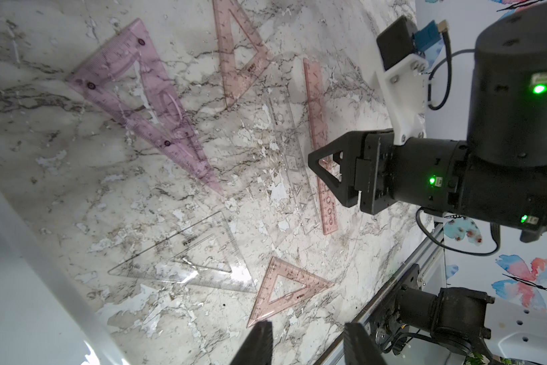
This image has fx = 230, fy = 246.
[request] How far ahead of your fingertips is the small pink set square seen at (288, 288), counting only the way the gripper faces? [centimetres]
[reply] 13.1 cm forward.
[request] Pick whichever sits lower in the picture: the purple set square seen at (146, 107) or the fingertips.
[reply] In the picture, the fingertips appear lower than the purple set square seen at (146, 107).
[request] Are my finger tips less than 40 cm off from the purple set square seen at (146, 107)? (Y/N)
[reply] Y
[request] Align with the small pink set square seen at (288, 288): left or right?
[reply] Left, I think.
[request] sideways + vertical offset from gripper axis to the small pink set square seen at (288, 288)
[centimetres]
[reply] You'd move 2.2 cm left and 11.3 cm down.
